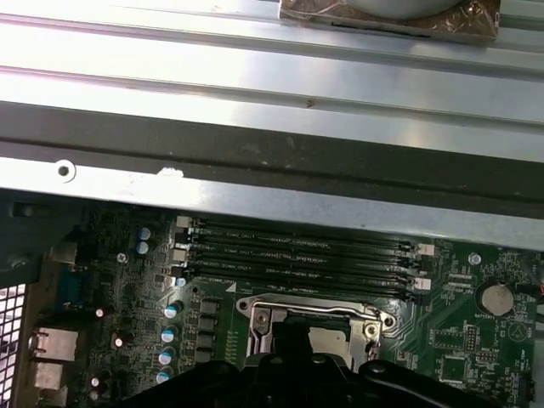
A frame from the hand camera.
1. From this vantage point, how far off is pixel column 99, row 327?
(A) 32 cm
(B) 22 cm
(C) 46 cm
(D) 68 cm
B
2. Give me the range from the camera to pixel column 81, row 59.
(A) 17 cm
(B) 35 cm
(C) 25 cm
C
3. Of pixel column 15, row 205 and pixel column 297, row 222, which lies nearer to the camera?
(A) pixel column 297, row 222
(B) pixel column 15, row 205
A
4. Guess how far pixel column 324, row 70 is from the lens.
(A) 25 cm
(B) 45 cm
A
